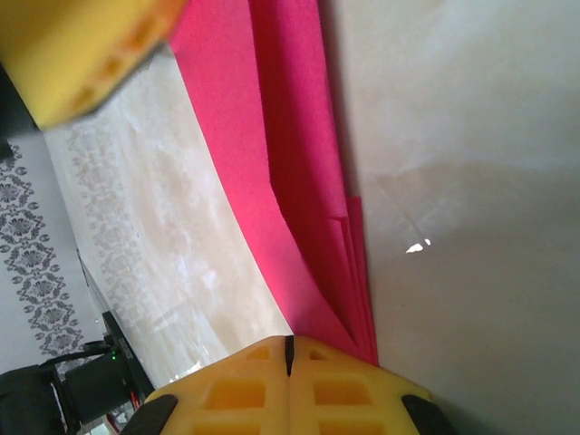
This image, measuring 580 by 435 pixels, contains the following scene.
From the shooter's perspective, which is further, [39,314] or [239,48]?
[39,314]

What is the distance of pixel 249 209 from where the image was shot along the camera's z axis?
88mm

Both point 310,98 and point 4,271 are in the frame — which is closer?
point 310,98

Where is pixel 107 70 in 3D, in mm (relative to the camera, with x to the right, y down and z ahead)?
(-44, -37, 86)

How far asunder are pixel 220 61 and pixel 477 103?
0.055 meters

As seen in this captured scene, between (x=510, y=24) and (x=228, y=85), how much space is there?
0.180ft

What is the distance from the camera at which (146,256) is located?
213 mm

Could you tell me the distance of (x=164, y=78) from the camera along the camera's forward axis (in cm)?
11.8

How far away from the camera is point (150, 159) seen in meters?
0.155

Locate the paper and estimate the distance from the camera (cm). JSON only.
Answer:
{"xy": [273, 136], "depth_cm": 7.3}

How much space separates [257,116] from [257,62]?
0.010 meters

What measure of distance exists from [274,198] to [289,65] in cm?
2.8

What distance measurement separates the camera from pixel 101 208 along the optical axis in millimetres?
291

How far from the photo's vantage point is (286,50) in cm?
6.3

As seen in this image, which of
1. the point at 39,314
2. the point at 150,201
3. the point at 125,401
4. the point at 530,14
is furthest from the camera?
the point at 39,314

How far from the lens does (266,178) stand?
7.8 centimetres

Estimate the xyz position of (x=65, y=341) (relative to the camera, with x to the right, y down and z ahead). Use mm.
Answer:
(-430, 230, 676)

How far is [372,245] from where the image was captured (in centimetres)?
6.6
